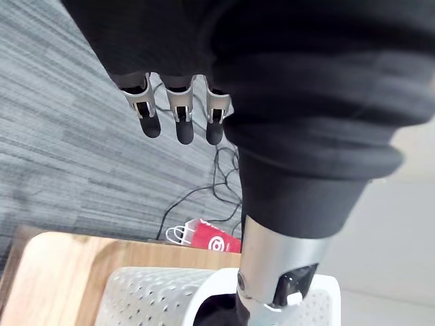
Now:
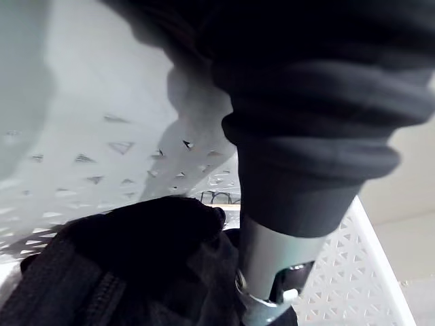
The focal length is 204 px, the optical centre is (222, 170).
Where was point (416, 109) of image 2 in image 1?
on the gripper
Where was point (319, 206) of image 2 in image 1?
on the gripper
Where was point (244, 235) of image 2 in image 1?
on the gripper
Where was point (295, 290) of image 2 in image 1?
on the gripper
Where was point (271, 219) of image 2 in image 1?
on the gripper
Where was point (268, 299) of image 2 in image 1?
on the gripper
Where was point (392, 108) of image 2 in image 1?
on the gripper
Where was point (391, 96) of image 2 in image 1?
on the gripper
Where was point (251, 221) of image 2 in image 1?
on the gripper
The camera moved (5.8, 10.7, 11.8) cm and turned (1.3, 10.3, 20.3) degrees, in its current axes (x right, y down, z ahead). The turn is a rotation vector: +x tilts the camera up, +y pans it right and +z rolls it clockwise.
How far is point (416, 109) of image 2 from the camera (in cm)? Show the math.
Match in image 1: it moves with the camera, so can't triangulate
Depth ≈ 4.6 cm
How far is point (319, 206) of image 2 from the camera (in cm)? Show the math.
Match in image 1: it moves with the camera, so can't triangulate
Depth ≈ 6.3 cm
